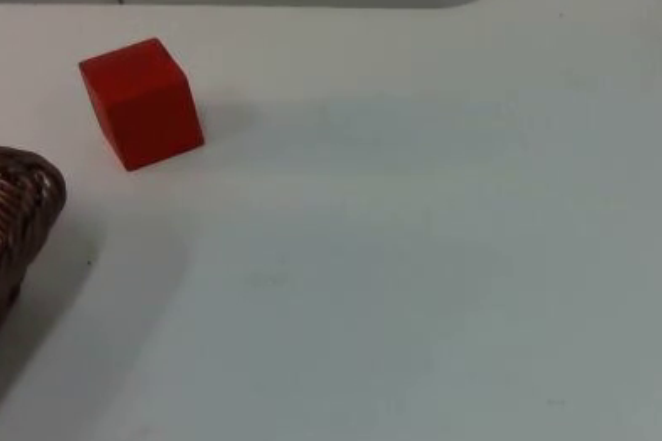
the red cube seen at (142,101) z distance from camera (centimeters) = 58.2
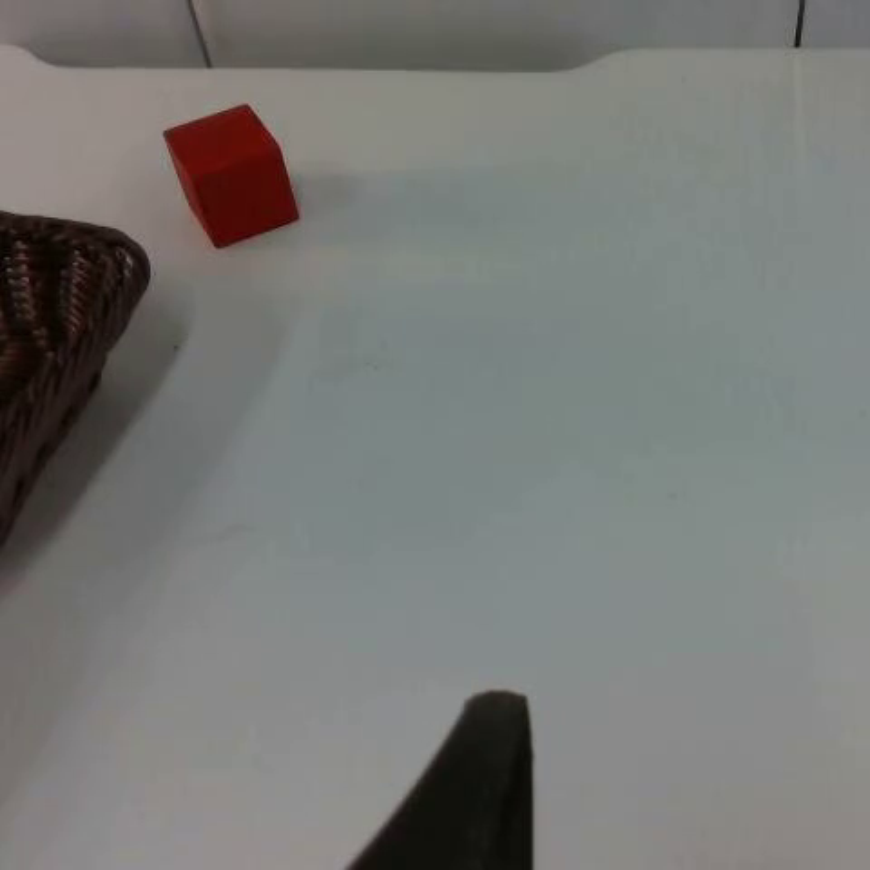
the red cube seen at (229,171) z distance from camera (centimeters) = 58.0
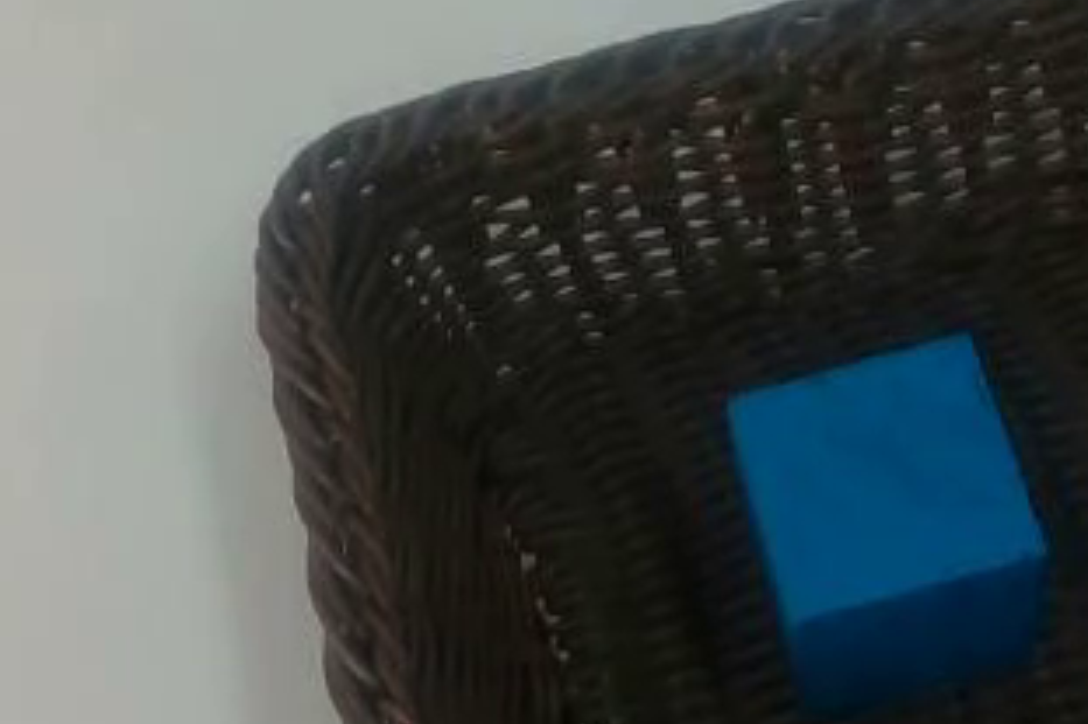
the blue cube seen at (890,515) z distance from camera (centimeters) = 39.6
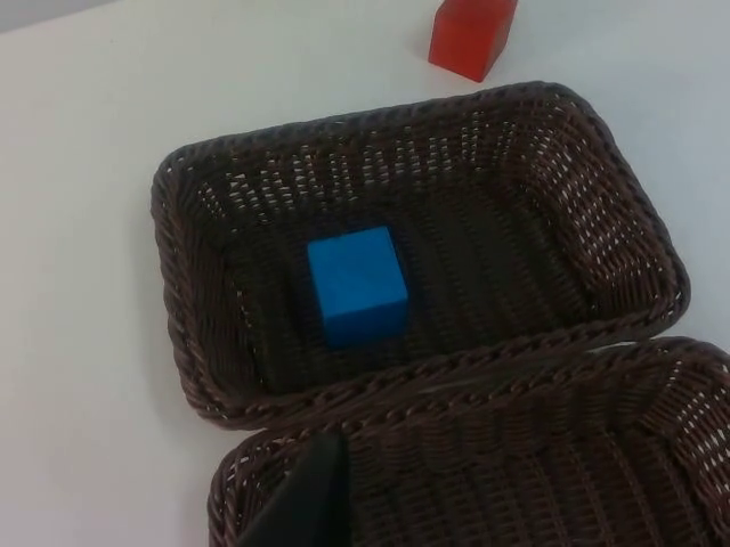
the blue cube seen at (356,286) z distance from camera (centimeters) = 39.5
